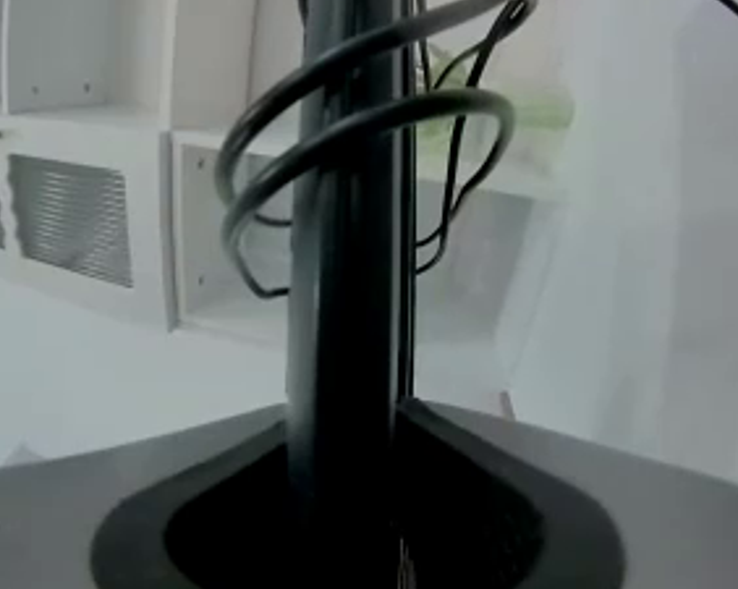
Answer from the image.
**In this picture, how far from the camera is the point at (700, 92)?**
22 centimeters

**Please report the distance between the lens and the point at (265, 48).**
51 centimeters

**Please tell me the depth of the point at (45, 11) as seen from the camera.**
41 centimeters

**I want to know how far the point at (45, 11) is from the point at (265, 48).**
37 centimeters

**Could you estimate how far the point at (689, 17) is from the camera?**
22 centimeters

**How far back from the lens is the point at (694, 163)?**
23 centimeters

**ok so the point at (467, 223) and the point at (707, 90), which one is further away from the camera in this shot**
The point at (467, 223)

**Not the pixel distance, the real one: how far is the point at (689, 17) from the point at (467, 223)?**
47 centimeters

